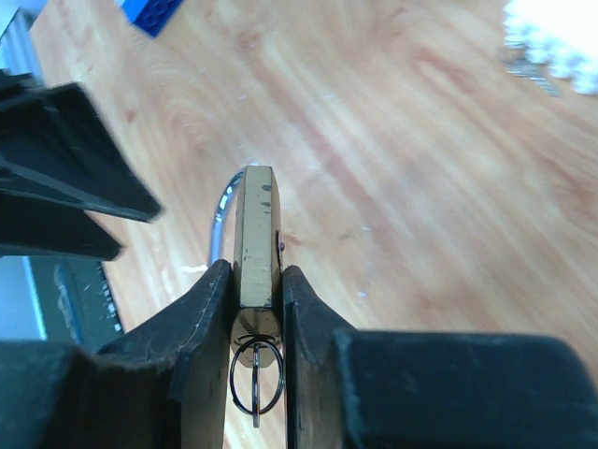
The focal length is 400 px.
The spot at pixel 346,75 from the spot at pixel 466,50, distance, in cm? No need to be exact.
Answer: About 9 cm apart.
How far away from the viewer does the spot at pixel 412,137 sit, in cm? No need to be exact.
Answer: Around 28 cm.
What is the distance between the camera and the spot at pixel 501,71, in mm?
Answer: 259 mm from the camera.
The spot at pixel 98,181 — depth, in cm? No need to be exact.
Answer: Maybe 19 cm.
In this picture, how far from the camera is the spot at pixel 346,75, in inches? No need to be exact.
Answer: I'd say 12 in.
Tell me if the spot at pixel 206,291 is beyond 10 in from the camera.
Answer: no
